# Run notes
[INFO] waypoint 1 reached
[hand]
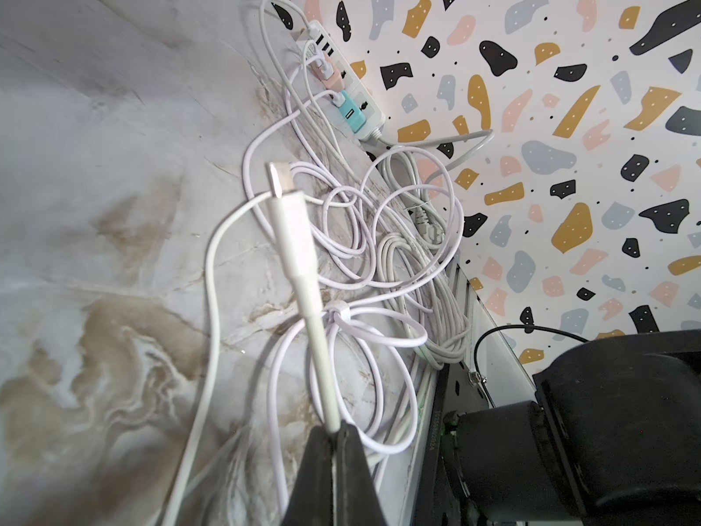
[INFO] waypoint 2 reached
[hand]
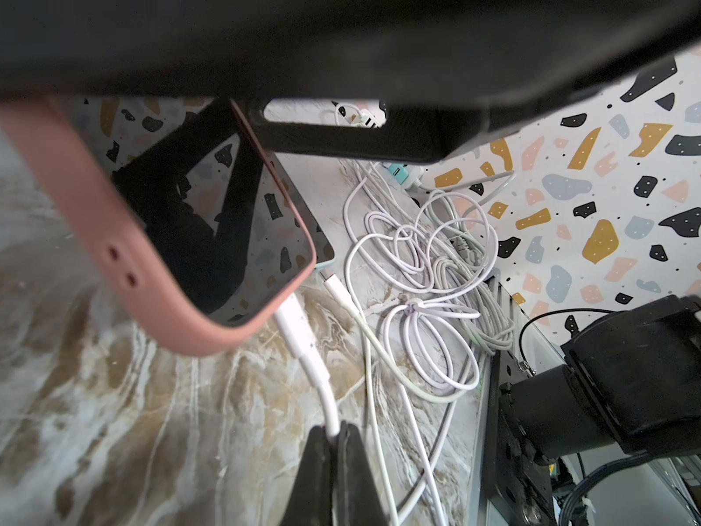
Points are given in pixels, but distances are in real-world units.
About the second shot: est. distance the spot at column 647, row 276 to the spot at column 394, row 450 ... 53 centimeters.
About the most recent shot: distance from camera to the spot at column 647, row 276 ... 48 centimeters.
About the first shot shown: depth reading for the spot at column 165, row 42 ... 19 centimeters.
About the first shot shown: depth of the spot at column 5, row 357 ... 8 centimeters.
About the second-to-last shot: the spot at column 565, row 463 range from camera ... 16 centimeters.
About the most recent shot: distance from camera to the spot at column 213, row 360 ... 14 centimeters.
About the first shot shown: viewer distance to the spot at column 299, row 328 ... 15 centimeters.
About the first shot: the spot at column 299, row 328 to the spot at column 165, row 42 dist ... 19 centimeters.
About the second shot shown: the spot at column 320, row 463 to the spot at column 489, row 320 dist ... 36 centimeters.
